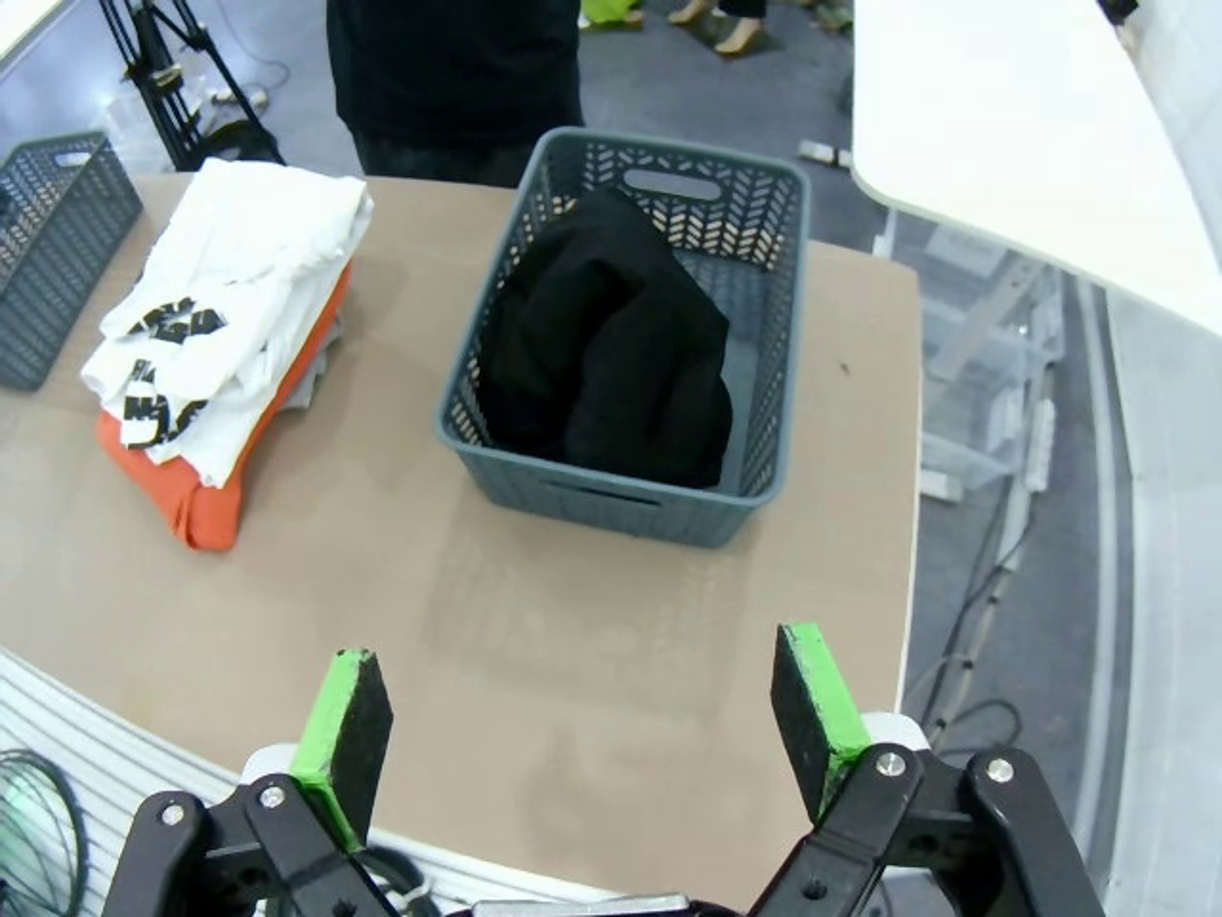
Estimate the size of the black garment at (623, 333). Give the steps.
Real size ≈ 16.4 cm
Edges: (492, 305), (724, 356)
Size in the image = √((724 − 492)² + (356 − 305)²) = 238 px
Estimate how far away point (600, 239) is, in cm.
41.6
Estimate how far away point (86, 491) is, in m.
0.542
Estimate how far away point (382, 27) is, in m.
0.655
